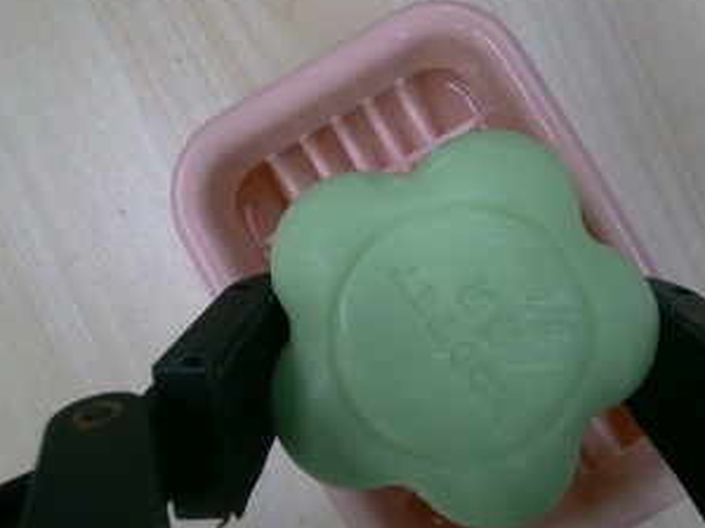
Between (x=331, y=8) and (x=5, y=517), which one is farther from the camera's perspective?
(x=331, y=8)

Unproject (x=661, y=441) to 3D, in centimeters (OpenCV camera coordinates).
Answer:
(5.0, 2.9, 7.9)

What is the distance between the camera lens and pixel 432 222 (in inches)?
2.77

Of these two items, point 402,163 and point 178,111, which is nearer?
point 402,163

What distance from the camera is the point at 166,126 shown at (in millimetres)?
150

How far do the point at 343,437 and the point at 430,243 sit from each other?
3.1 cm

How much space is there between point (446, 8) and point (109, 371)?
12.9 cm

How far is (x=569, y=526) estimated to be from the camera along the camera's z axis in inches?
4.15

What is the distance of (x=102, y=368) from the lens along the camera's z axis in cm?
15.1

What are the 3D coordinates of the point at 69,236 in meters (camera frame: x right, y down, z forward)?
(-0.079, -0.008, 0.152)

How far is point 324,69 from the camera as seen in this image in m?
0.111

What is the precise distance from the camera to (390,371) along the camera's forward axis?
7.2 cm

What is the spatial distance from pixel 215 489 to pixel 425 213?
4.7 centimetres

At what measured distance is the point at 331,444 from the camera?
0.247 feet

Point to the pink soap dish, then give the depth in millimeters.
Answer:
(218, 182), 116 millimeters

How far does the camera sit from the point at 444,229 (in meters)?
0.070

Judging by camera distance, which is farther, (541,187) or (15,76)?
(15,76)
